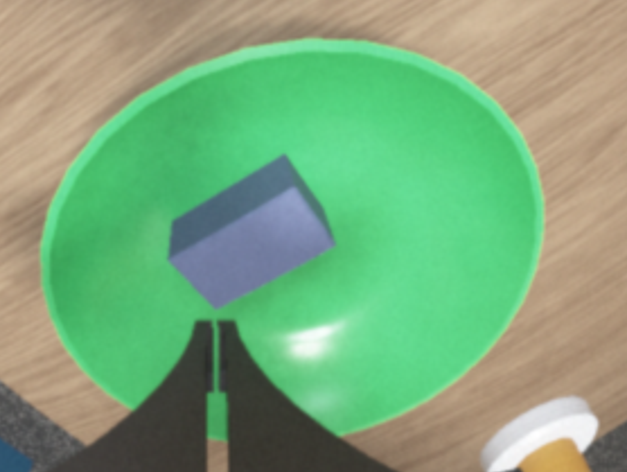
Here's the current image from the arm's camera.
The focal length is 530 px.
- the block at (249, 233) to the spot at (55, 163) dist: 7.8 cm
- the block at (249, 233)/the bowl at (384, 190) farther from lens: the bowl
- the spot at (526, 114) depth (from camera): 20.2 cm
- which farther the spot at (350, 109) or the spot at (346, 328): the spot at (346, 328)
